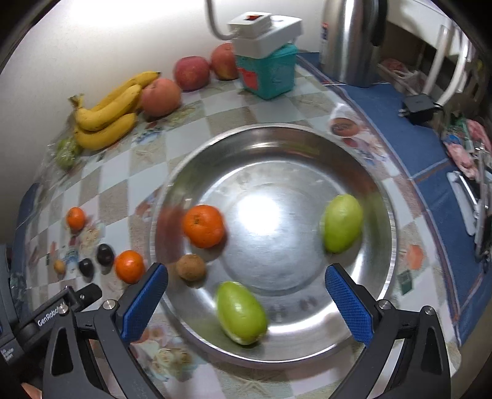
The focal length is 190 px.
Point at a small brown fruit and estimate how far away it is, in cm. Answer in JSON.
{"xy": [191, 267], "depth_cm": 15.5}
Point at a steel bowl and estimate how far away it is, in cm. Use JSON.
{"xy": [383, 245], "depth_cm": 13.7}
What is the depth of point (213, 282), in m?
0.170
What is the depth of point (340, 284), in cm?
8.6
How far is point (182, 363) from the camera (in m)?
0.138
